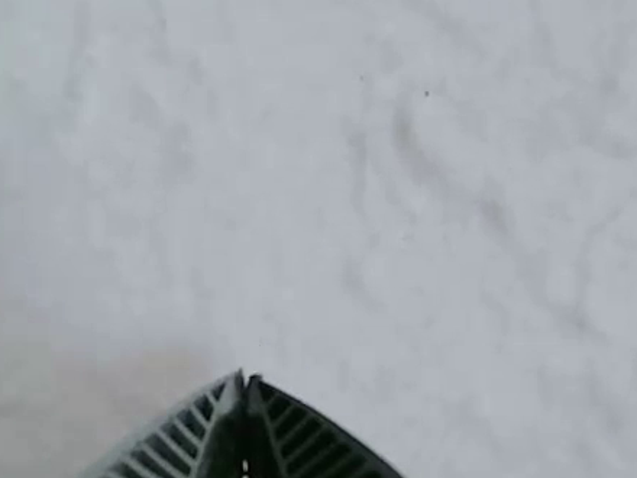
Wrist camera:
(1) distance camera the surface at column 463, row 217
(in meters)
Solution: 0.181
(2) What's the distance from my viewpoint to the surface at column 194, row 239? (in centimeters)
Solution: 18.1
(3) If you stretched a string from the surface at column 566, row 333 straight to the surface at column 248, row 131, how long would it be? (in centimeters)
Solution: 10.2
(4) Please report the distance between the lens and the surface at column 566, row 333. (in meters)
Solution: 0.173
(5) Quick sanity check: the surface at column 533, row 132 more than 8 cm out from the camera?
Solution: Yep.
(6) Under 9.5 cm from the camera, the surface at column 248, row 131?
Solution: Nope.
